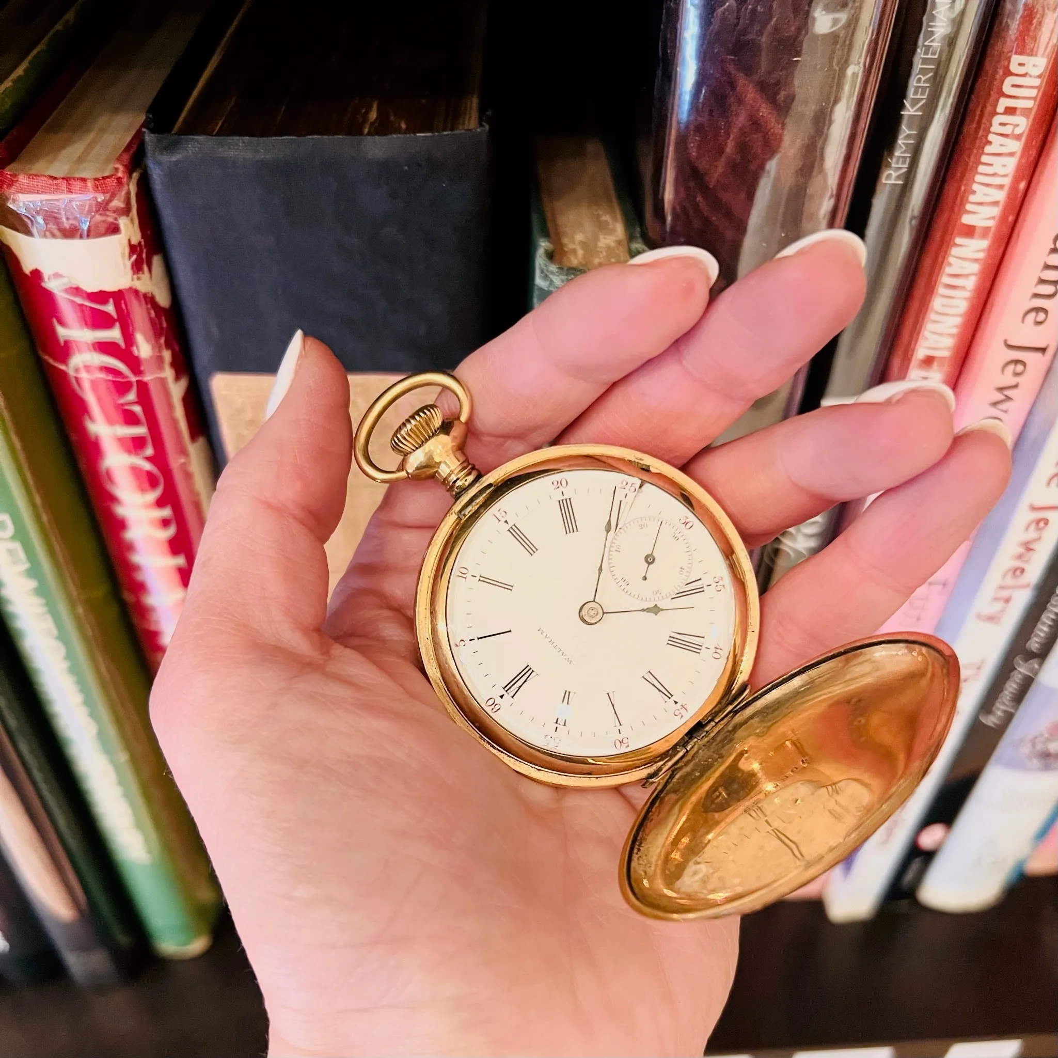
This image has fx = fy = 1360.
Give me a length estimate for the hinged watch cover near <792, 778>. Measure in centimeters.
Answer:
~5.6 cm.
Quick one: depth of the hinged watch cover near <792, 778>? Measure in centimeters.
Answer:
~19.2 cm.
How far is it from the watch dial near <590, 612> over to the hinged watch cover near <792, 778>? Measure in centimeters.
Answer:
~3.7 cm.
